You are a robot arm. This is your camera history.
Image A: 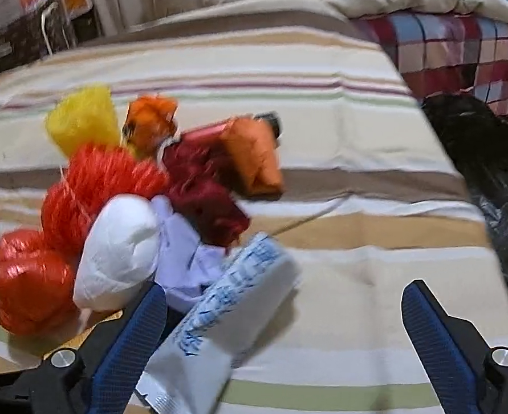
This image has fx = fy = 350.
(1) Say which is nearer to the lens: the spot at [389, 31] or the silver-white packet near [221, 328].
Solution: the silver-white packet near [221, 328]
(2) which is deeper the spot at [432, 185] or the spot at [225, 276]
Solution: the spot at [432, 185]
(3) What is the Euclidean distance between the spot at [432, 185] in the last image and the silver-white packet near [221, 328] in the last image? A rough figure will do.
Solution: around 6 in
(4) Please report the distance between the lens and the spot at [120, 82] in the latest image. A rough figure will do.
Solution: around 14 in
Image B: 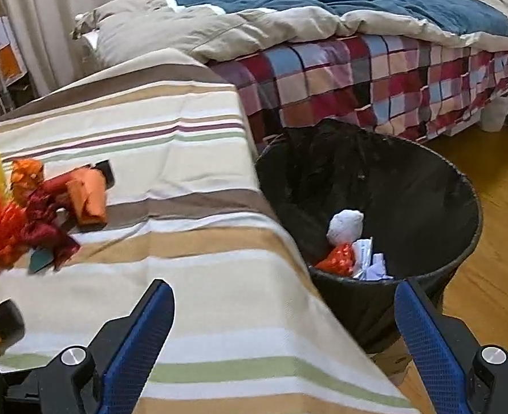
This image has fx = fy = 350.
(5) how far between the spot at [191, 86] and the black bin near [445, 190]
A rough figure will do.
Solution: around 14 in
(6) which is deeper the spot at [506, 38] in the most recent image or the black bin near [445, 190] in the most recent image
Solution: the spot at [506, 38] in the most recent image
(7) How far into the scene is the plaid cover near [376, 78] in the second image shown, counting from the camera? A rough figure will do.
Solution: around 30 in
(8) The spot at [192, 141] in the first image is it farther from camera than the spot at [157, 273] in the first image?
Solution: yes
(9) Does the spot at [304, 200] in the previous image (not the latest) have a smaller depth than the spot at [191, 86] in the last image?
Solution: yes
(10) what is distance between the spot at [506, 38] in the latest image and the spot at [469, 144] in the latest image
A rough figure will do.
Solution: around 22 in
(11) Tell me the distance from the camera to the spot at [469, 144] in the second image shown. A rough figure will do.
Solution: around 55 in
